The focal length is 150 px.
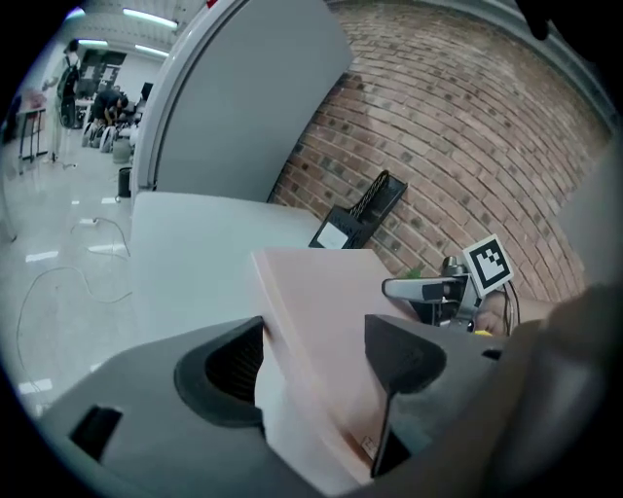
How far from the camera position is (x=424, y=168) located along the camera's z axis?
40.9 centimetres

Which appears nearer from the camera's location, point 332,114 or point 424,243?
point 424,243

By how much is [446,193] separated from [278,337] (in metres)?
0.62

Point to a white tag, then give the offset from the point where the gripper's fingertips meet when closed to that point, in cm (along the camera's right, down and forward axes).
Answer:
(334, 233), offset (4.2, -8.4, 22.9)

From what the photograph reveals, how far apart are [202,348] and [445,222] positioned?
24.68 inches

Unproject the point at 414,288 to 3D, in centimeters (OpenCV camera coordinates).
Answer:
(13.6, 5.6, 17.1)

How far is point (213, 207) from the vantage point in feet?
0.95

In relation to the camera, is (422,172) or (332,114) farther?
(332,114)

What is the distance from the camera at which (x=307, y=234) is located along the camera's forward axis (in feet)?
1.46

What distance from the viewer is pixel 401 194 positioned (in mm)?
449

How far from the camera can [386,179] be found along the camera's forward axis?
47.0 cm

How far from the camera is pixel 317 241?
1.193 ft

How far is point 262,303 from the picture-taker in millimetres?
96

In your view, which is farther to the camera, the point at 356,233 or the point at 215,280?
the point at 356,233

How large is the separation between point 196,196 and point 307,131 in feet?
2.02

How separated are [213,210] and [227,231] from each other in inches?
2.91

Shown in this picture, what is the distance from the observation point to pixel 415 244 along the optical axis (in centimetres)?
46.7

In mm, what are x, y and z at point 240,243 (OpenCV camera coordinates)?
(-134, -6, 257)
